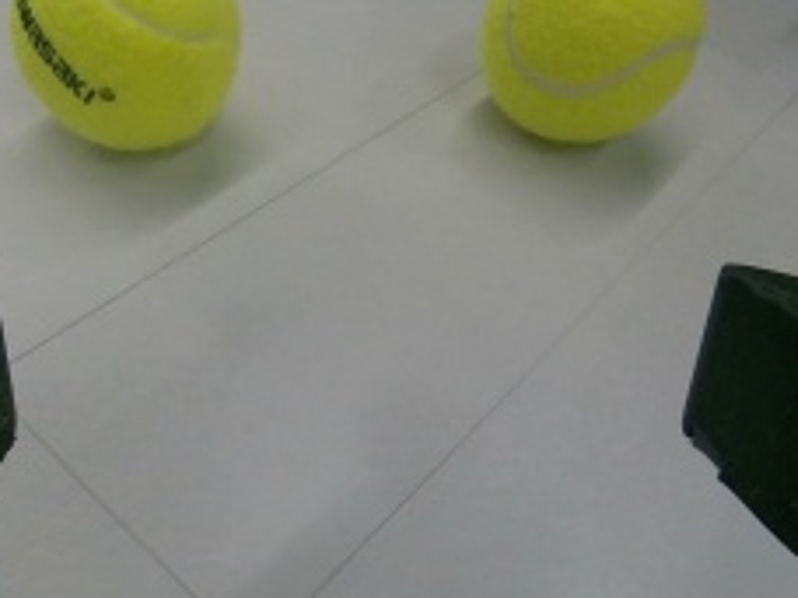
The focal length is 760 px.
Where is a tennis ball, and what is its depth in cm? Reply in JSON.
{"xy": [124, 5], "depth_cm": 19.2}
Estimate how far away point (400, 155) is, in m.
0.243
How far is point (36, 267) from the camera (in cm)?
20.1
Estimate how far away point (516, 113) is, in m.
0.242
